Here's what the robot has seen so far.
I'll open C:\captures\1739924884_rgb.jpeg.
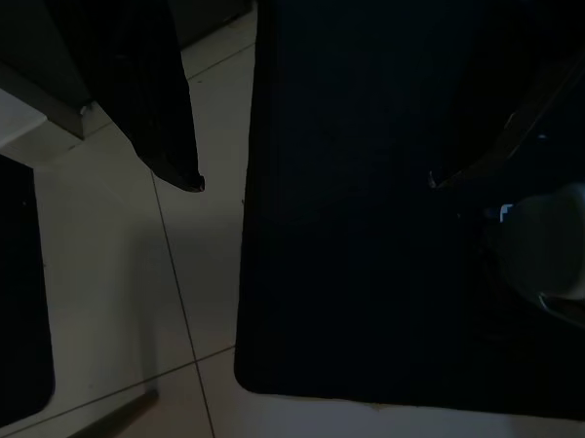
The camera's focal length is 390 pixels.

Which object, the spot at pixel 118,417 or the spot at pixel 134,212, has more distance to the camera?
the spot at pixel 134,212

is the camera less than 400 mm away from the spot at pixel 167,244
nope

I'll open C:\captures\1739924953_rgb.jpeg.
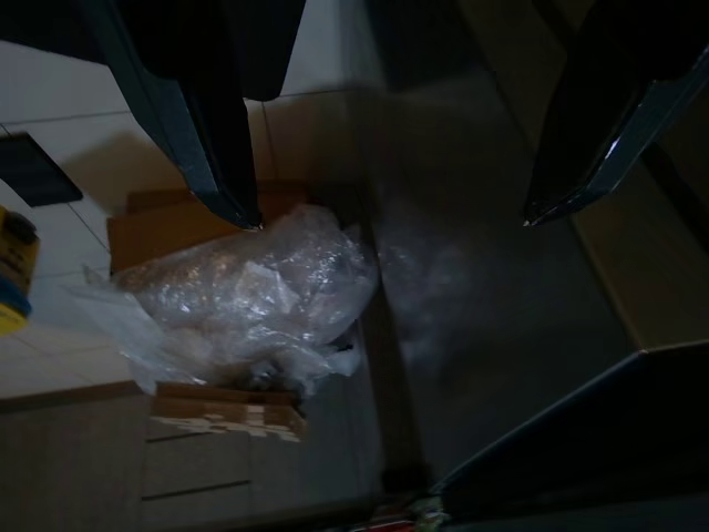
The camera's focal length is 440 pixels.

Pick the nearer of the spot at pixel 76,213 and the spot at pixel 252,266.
the spot at pixel 252,266

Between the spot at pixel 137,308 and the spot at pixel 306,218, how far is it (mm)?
423 mm

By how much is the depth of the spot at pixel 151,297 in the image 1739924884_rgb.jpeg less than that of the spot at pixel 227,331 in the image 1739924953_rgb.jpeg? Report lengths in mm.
207 mm

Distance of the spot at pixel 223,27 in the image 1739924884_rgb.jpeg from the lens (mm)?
936 mm

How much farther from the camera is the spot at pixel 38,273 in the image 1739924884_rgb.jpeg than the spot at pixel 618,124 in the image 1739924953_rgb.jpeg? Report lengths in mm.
858 mm

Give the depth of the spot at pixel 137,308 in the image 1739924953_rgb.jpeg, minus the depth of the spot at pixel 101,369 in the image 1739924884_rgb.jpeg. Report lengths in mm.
181 mm

